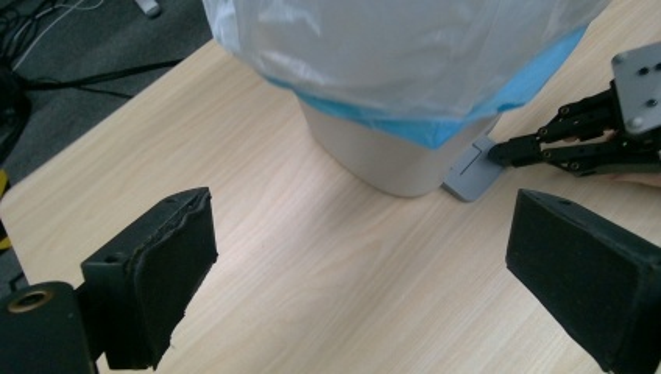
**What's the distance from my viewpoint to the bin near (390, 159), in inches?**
approximately 11 inches

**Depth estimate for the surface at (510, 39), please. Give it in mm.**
approximately 152 millimeters

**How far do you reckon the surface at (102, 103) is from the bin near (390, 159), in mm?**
approximately 1406 millimeters

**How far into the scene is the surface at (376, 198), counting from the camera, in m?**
approximately 0.34 meters

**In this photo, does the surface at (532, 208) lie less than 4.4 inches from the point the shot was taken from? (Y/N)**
Y

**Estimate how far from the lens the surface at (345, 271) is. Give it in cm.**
approximately 32 centimeters

